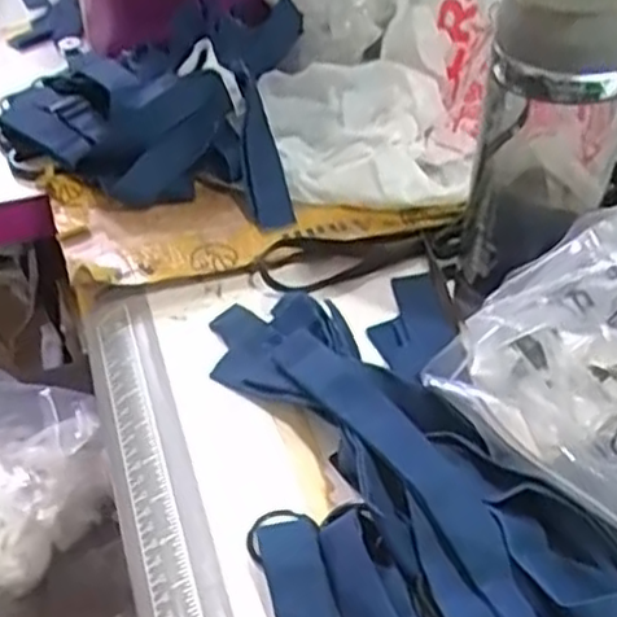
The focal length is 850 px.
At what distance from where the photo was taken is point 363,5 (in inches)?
24.60

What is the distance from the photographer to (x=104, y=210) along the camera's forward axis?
592 millimetres

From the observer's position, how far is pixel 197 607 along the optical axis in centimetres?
36.3

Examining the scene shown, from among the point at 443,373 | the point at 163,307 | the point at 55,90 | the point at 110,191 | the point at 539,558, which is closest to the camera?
the point at 539,558

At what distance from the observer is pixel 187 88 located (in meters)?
0.600

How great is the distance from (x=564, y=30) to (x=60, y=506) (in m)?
0.516

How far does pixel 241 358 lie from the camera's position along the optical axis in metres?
0.471

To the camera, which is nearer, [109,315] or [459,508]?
[459,508]

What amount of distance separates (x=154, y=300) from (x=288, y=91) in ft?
0.656

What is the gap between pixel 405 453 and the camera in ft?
1.254

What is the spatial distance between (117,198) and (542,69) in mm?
298

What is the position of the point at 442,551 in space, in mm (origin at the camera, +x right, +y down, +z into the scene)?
(57, 104, 361)

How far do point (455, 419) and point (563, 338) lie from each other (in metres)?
0.060

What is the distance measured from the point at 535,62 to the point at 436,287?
162 mm

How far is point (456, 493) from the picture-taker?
374 millimetres

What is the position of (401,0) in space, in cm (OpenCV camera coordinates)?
(6.3, -21.4, 63.3)

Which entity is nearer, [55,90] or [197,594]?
[197,594]

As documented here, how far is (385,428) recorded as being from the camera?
1.293 feet

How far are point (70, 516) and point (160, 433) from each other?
0.304 m

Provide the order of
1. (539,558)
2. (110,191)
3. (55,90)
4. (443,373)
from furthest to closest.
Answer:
(55,90), (110,191), (443,373), (539,558)

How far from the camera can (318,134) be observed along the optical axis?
64.4 cm

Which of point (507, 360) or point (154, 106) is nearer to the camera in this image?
point (507, 360)

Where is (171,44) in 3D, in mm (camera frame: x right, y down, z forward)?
(-103, -195, 650)
